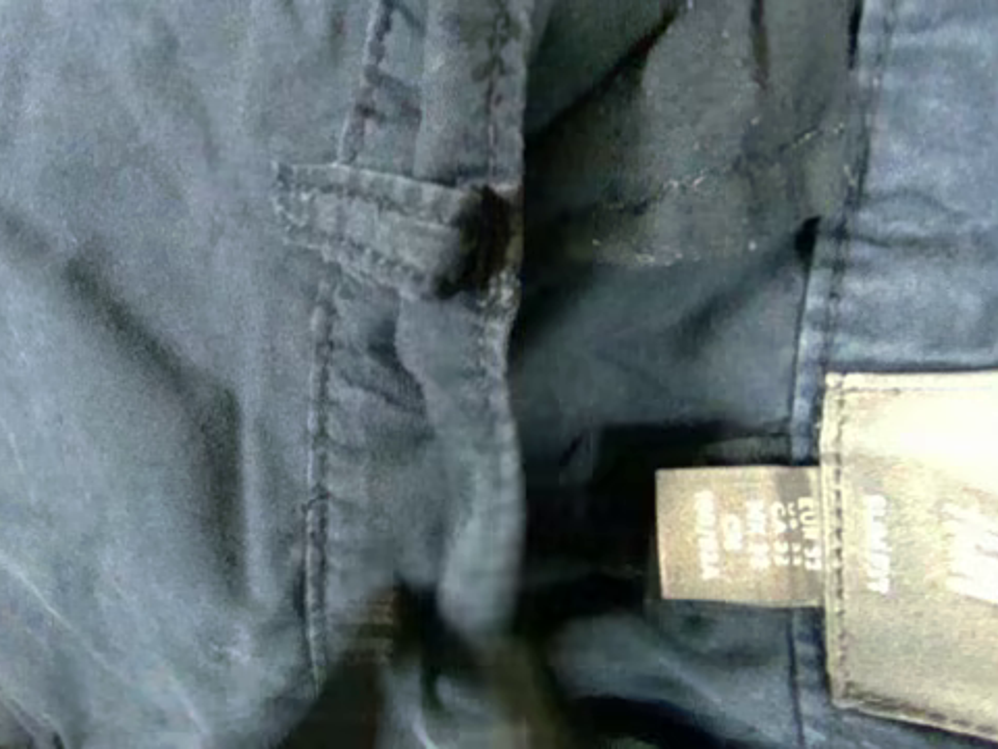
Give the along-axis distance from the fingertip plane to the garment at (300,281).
Around 4.2 centimeters
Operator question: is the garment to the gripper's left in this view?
Yes
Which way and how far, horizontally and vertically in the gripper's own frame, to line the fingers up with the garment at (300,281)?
2.7 centimeters left; 3.6 centimeters up
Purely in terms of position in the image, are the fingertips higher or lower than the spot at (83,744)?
Higher
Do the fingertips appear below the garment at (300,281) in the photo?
Yes
